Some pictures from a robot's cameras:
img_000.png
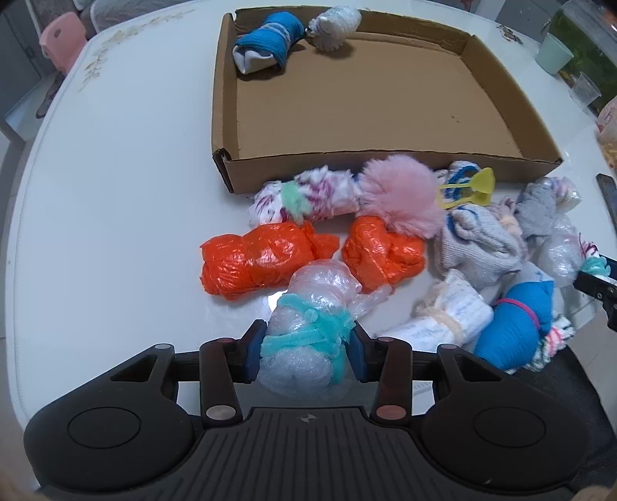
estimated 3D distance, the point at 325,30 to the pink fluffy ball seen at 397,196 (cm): 21
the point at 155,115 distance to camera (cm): 23
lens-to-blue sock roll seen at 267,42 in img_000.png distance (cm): 21
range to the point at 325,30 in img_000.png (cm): 23
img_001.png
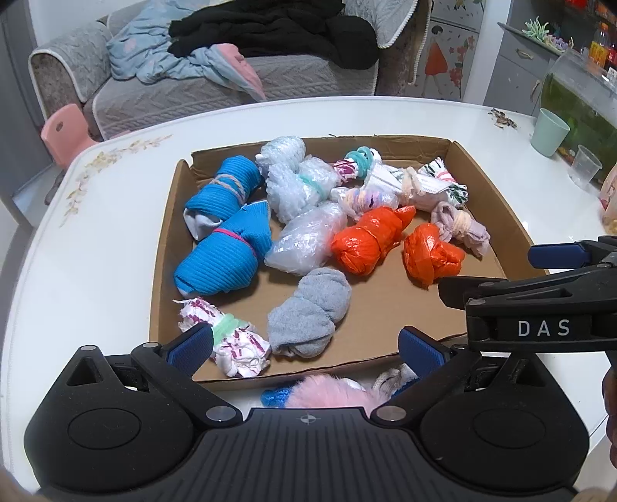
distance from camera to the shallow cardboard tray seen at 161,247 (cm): 20
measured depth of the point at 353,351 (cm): 21
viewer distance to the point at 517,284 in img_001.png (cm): 9
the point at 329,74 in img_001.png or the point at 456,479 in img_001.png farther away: point at 329,74 in img_001.png
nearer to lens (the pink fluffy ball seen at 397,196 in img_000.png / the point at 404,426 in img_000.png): point at 404,426 in img_000.png
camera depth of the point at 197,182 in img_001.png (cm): 30
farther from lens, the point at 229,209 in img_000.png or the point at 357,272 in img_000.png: point at 229,209 in img_000.png
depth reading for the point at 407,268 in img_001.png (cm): 25
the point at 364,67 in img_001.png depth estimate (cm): 89
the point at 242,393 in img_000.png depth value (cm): 16
